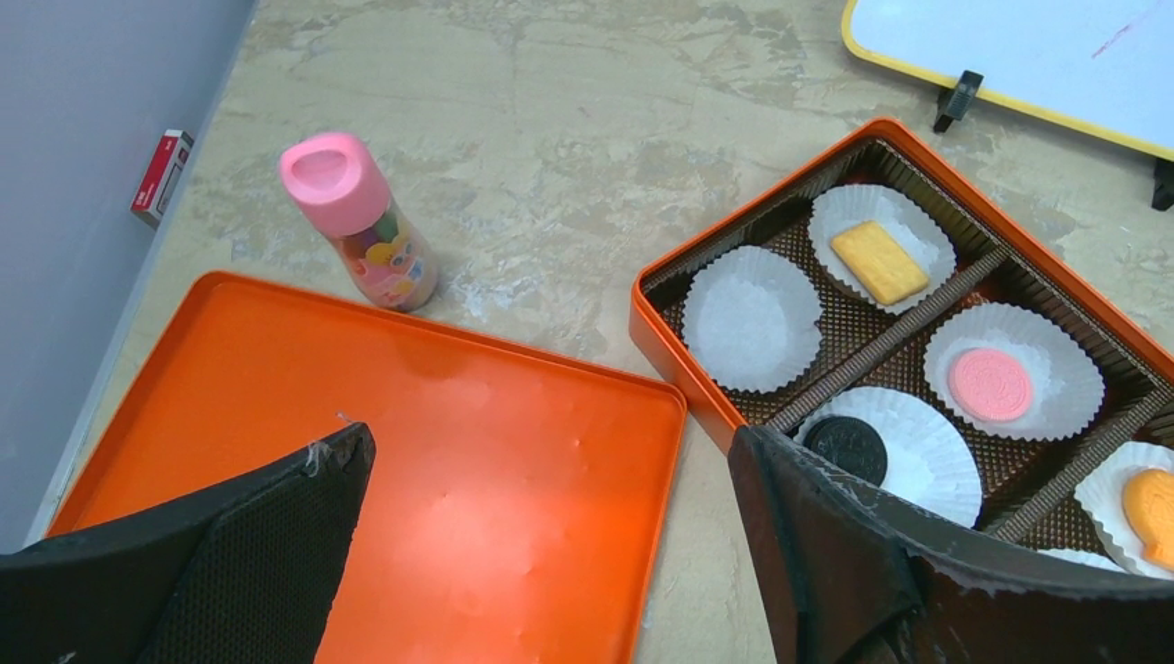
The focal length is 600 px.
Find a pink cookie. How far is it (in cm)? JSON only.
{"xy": [989, 374], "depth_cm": 34.0}
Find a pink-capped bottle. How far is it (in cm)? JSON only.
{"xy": [331, 179], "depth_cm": 27.2}
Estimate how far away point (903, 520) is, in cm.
8.9
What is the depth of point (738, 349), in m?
0.345
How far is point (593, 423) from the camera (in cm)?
34.8
